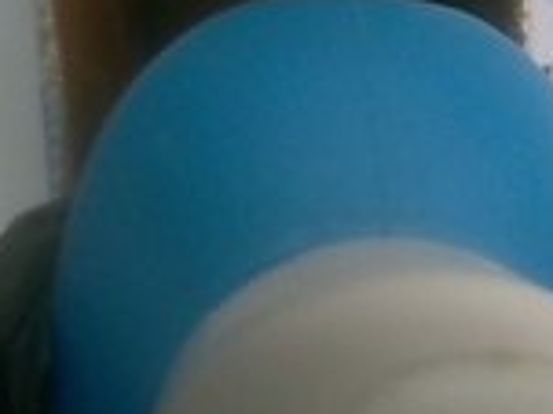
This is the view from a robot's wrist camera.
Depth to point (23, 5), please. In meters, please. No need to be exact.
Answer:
0.33 meters
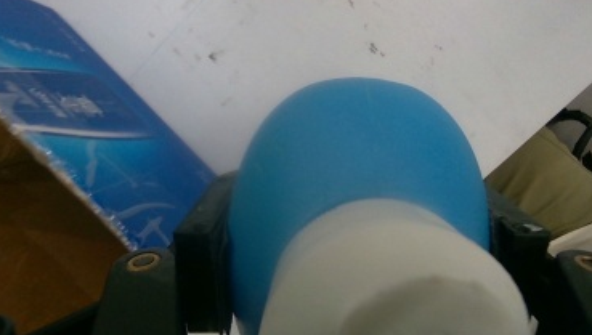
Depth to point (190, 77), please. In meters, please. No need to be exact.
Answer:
0.32 meters
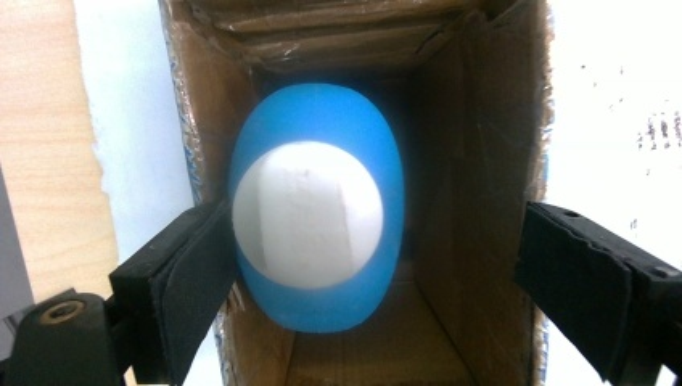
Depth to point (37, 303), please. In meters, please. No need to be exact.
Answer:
0.29 meters
